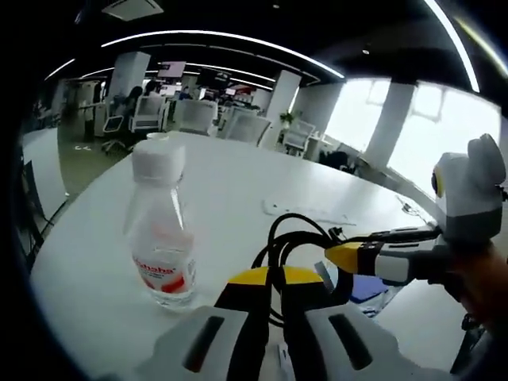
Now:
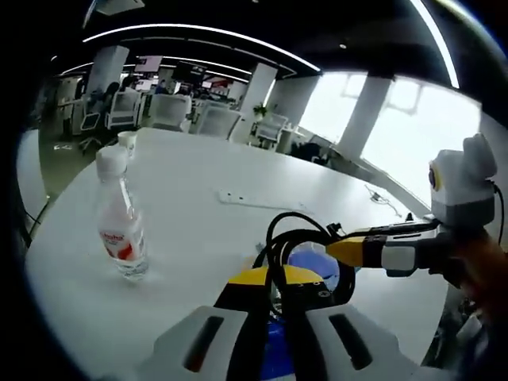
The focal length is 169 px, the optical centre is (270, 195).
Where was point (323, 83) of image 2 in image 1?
[347, 90]
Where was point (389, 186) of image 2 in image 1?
[415, 196]
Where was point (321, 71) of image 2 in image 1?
[344, 77]
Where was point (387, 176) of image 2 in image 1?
[413, 186]
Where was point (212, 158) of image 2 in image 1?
[249, 165]
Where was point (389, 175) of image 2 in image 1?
[415, 184]
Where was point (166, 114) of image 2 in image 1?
[192, 119]
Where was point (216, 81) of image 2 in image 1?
[239, 88]
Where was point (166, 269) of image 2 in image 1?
[212, 293]
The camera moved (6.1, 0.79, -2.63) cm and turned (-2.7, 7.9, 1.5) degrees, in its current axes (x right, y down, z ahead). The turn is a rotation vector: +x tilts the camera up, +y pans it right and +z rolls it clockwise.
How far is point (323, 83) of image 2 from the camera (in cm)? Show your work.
In image 1: (347, 90)
Lens distortion: too large to triangulate
Depth: about 354.2 cm
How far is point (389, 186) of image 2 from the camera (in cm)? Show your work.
In image 1: (415, 196)
Lens distortion: too large to triangulate
Depth: about 196.5 cm
